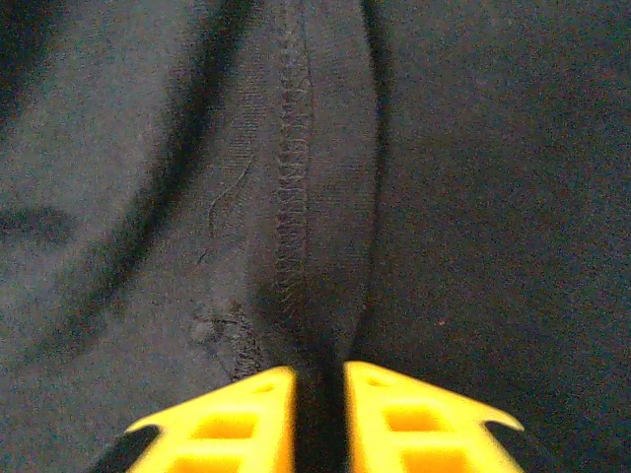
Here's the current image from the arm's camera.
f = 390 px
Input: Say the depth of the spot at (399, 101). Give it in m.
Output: It's about 0.081 metres away.
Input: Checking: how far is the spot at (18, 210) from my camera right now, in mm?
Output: 117 millimetres.
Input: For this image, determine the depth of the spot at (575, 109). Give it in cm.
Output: I'd estimate 7.4 centimetres.
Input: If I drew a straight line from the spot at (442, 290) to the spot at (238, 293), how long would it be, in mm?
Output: ~50 millimetres
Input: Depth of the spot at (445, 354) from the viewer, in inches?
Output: That's 3.4 inches.
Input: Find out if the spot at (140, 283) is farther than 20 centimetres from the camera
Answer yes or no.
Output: no
